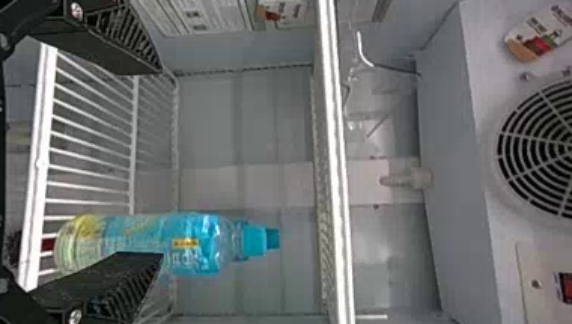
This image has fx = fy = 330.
Can you tell how far the blue-capped bottle at pixel <200, 243> is from the camera? -> about 30.4cm
Measure how far the blue-capped bottle at pixel <200, 243> and the spot at pixel <276, 136> are from each other. -> about 37.5cm
From the camera's point of view, is the spot at pixel <131, 51> more than 6.4cm away? -> yes
